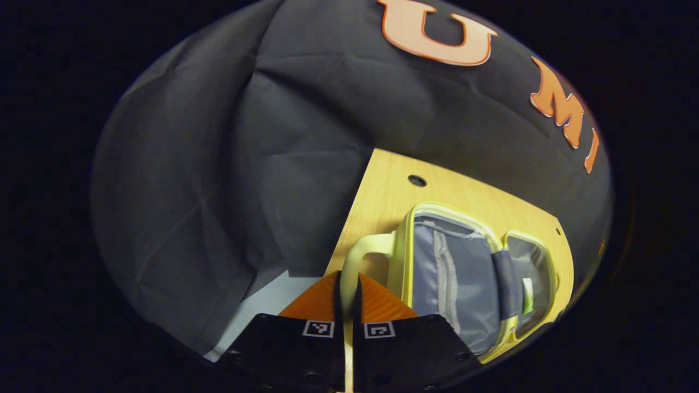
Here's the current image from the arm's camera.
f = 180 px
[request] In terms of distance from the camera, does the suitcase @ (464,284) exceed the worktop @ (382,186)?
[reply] no
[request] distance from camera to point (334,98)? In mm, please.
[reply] 457 millimetres
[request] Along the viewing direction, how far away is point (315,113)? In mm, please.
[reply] 500 millimetres
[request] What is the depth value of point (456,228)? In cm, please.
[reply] 28.6 centimetres
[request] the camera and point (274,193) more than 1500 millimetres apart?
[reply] no
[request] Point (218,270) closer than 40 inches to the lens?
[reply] yes
